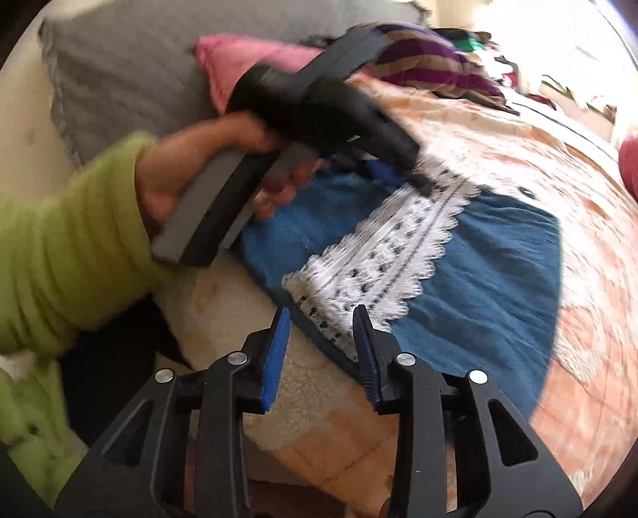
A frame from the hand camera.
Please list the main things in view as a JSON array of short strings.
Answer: ["black gripper jaws", "hand in a green sleeve", "grey and black handheld device", "blue fabric item", "white lace strip", "grey cushion", "pink fabric", "purple striped fabric", "peach patterned cover"]
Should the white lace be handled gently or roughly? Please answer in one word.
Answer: Gently
Which is at less depth: the point at (479, 287) or pixel (355, 355)? Reply in plain English.
Answer: Of the point at (479, 287) and pixel (355, 355), the camera is closer to pixel (355, 355).
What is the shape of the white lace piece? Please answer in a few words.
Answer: A long strip with scalloped edges
